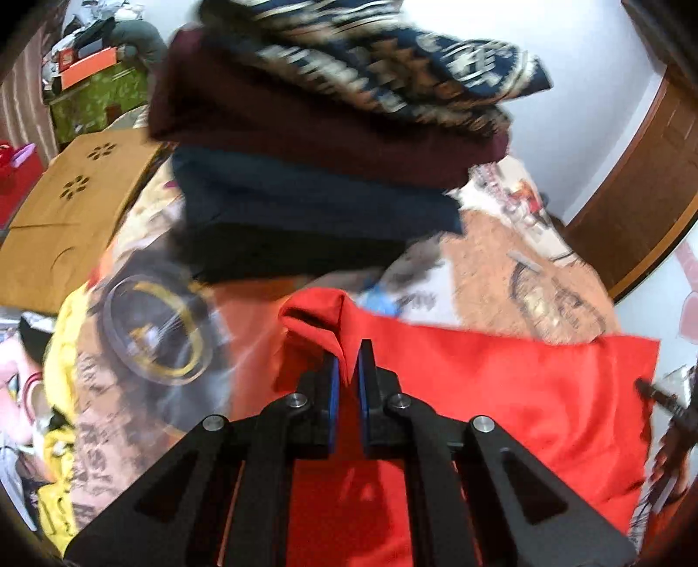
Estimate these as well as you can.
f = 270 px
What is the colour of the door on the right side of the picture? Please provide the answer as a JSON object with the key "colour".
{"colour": "brown"}

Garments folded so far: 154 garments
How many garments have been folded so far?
154 garments

Report the depth value at the large red garment at pixel (502, 393). Reply in plain English.
Maybe 16.1 cm.

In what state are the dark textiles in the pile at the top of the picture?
Folded and stacked

How far off is the printed bedspread at pixel (493, 257) from whoever took this picture? Reply in plain English.
It's roughly 29.4 cm from the lens.

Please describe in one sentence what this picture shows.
A black two-fingered gripper is positioned at a bright red piece of fabric on a printed bedspread, with a stack of folded dark textiles behind it and assorted household items around the room.

